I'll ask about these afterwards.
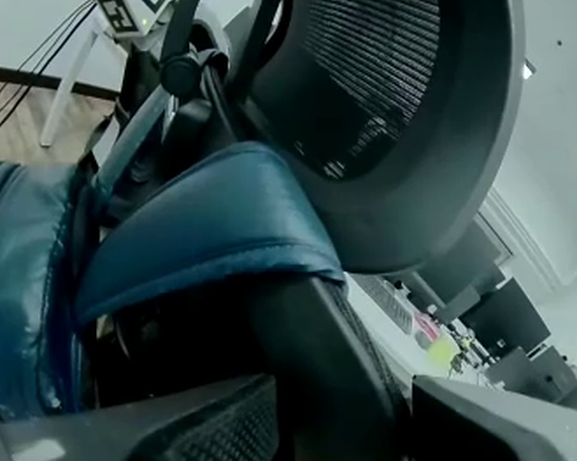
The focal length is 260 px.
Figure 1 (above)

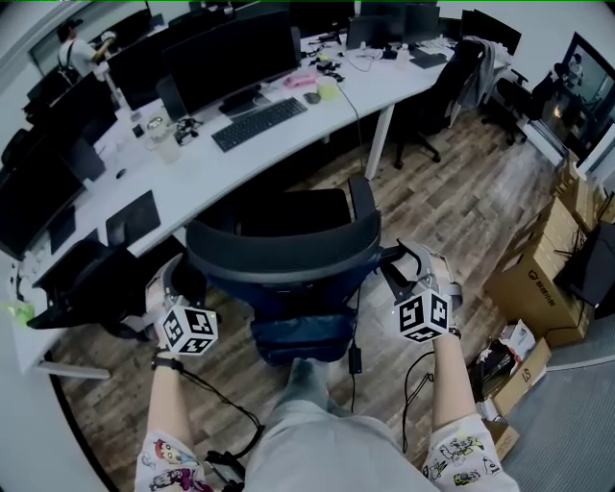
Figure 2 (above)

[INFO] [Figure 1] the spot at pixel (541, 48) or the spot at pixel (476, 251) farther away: spot at pixel (541, 48)
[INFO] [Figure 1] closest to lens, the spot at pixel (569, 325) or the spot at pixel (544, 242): spot at pixel (569, 325)
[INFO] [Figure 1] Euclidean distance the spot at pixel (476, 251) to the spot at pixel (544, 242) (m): 3.31
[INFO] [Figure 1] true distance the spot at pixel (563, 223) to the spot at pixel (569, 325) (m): 1.42
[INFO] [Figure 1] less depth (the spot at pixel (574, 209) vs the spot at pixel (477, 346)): spot at pixel (477, 346)
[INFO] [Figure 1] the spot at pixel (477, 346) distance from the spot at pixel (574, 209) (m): 3.15
